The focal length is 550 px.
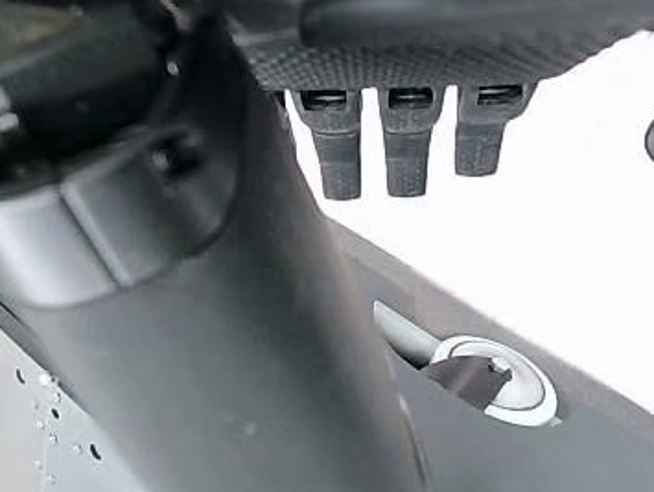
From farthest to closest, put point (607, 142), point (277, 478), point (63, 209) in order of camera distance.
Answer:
point (607, 142) → point (277, 478) → point (63, 209)

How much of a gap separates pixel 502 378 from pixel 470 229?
0.170 m

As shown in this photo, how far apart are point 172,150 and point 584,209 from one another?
56.8 centimetres

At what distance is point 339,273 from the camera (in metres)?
0.080

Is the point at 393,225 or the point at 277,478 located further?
the point at 393,225

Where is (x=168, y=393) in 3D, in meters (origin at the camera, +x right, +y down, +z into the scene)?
(-0.019, 0.018, 0.066)

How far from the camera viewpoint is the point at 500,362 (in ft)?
2.047

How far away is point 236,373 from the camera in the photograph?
0.221 feet

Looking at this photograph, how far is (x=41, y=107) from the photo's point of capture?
0.056 metres

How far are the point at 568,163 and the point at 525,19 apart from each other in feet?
1.763

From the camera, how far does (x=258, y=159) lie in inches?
2.52

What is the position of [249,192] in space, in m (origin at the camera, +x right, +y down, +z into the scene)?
(-0.009, -0.006, 0.063)

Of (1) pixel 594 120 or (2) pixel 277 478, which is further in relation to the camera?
(1) pixel 594 120

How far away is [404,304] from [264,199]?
2.082 ft

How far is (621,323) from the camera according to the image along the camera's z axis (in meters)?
0.559

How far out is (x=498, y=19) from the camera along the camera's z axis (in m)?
0.064

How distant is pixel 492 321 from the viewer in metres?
0.629

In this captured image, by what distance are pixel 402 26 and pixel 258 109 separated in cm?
2.0

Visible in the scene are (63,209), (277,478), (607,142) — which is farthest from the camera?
(607,142)

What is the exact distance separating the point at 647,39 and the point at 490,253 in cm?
24.9

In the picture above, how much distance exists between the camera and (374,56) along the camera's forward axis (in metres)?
0.078

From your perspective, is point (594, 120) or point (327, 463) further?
point (594, 120)

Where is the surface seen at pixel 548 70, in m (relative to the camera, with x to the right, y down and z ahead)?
(0.034, -0.027, 0.086)
